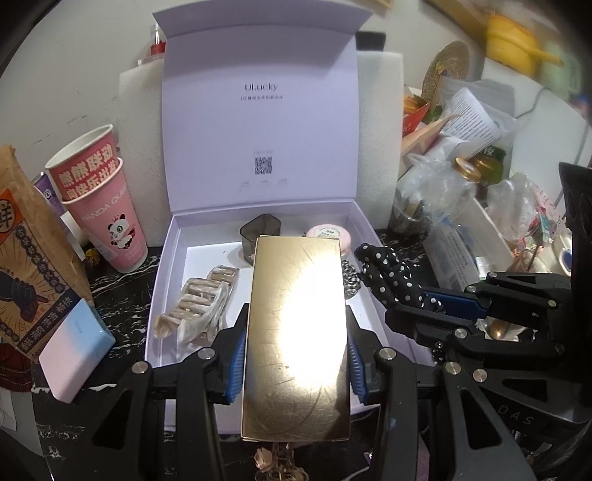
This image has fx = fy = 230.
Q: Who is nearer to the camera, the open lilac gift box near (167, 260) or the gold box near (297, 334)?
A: gold box
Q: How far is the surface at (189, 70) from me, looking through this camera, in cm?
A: 17.7
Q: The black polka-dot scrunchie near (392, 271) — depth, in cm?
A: 12.6
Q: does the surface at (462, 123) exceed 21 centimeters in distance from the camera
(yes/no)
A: yes
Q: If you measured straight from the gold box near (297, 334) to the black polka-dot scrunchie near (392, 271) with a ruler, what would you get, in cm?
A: 7.0
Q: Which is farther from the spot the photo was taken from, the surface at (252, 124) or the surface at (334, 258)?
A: surface at (252, 124)
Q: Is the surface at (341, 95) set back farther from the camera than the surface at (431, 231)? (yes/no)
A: no
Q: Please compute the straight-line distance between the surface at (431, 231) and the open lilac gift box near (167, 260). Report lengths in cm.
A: 33.8
